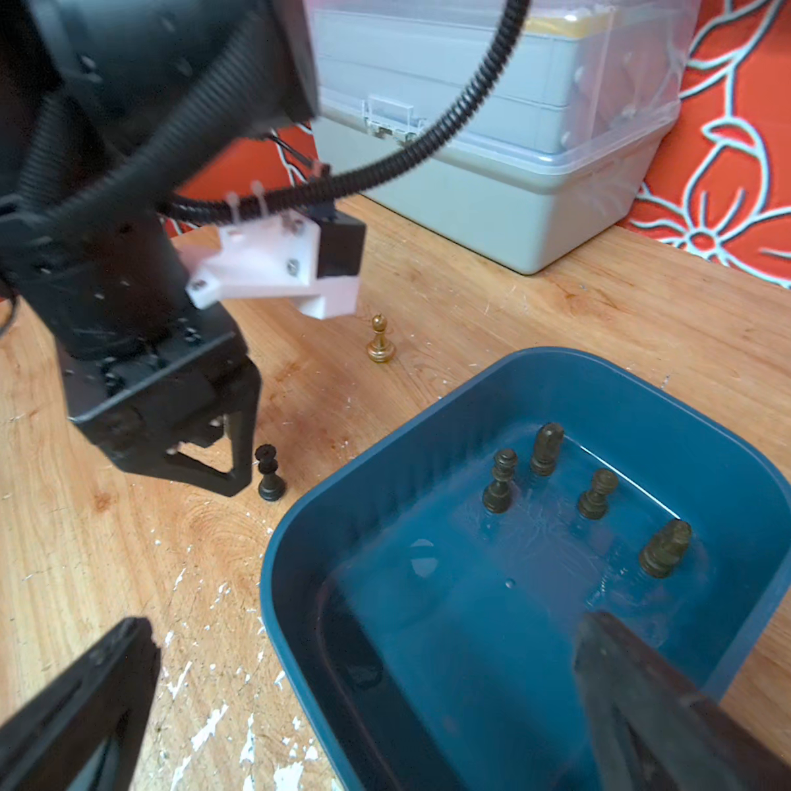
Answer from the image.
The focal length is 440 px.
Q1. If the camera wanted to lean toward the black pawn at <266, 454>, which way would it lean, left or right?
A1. Left

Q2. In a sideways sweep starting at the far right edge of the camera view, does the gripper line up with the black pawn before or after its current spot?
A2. After

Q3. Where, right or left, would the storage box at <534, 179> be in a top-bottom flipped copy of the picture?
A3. Right

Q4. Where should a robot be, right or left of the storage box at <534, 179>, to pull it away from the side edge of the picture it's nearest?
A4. Left

